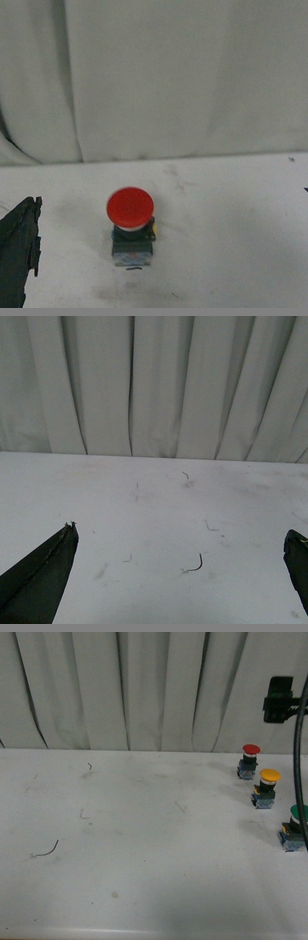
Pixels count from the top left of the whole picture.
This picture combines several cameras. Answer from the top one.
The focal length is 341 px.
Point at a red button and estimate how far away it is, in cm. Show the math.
Location: (130, 225)
Endpoints: (106, 209), (154, 209)
Apparent size = 154 − 106 = 48 px
Actual size ≈ 3.7 cm
Distance from the camera = focal length × actual size / apparent size = 341 × 3.7 / 48 = 26.3 cm
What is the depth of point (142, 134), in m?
0.359
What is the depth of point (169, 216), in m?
0.345
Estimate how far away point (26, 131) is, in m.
0.342
